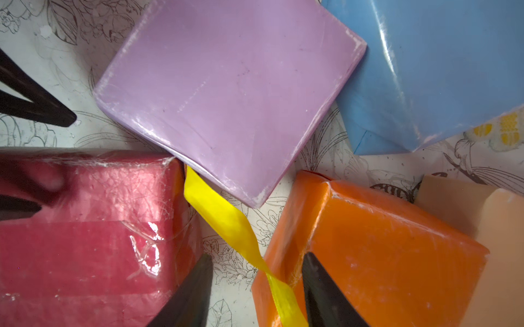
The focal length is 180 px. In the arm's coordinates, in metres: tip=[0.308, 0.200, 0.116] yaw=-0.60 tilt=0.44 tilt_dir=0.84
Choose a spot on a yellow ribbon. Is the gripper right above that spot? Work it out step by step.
Yellow ribbon: at (226, 218)
Where the gripper would land: (256, 246)
Error right in the picture: about -0.020 m
Error up in the picture: about 0.014 m
Picture right, in the arm's axes = (cos(yaw), sin(yaw)) = (cos(-0.60), sin(-0.60)) = (0.825, -0.565)
Picture up, in the arm's axes = (-sin(yaw), cos(yaw)) = (0.565, 0.825)
Move = error right * picture right + error up * picture up = -0.020 * (0.825, -0.565) + 0.014 * (0.565, 0.825) = (-0.009, 0.023) m
Goal = tip + move = (0.308, 0.200) + (-0.009, 0.023) = (0.299, 0.223) m
Length of the move = sqrt((-0.009)^2 + 0.023^2) = 0.025 m
Lined up (within 0.02 m)? 0.025 >= 0.02, so no
